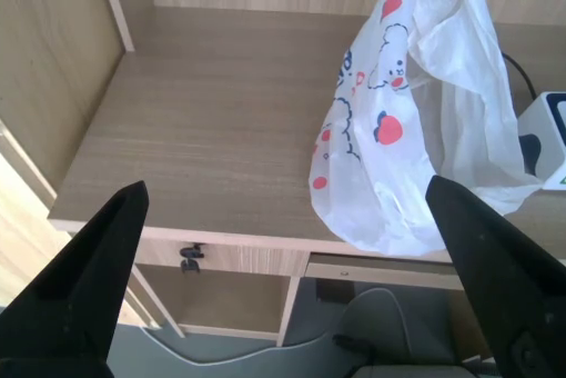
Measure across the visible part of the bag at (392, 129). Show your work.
Real size ≈ 24.5 cm
Opposite edges: (314, 152), (509, 96)
Size in the image = √((509 - 314)² + (152 - 96)²) = 203 px
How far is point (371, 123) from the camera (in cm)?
35.0
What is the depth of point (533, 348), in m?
0.079
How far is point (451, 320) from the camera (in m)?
1.074
